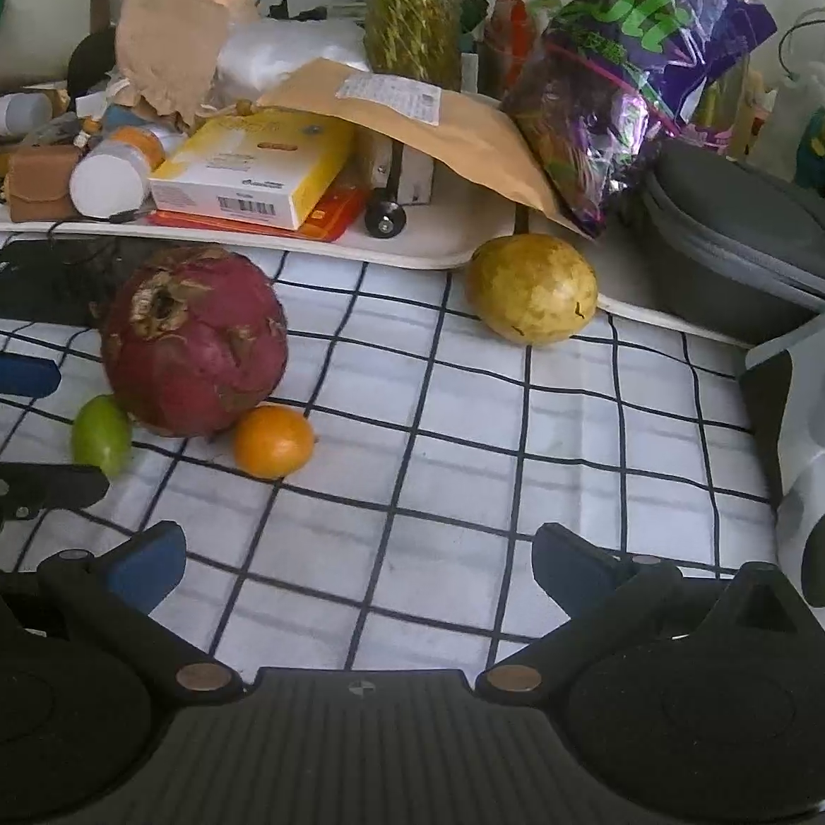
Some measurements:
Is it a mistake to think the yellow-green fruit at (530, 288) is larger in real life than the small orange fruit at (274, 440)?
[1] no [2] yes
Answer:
1
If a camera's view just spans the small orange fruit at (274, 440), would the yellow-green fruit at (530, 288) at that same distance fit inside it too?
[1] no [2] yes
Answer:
1
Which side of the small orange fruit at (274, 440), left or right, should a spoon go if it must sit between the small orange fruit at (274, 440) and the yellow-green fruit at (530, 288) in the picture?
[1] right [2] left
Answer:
1
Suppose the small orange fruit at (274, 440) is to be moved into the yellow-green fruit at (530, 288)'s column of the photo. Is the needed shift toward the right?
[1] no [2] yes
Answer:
2
